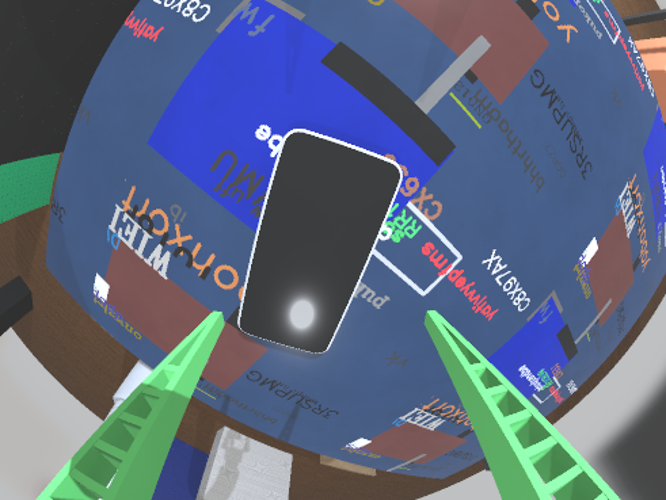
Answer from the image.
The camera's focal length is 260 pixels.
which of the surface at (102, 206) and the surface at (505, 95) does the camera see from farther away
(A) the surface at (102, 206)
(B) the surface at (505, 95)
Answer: A
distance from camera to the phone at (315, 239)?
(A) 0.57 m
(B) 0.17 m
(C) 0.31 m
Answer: B
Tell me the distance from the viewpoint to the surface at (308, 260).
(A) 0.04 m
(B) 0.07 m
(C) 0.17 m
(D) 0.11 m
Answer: C
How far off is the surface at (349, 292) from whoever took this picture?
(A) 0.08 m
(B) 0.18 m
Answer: B
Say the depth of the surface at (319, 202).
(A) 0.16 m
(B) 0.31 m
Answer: A
